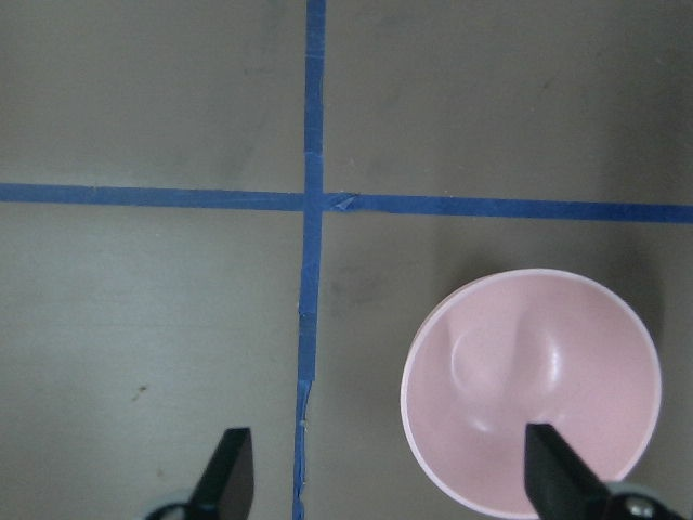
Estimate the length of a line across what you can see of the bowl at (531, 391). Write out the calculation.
Real size ≈ 12.5 cm
Opposite edges: (409, 444), (648, 333)
Size in pixels = √((648 − 409)² + (444 − 333)²) = 264 px
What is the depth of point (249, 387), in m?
0.29
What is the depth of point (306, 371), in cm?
28.6
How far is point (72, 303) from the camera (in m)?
0.28
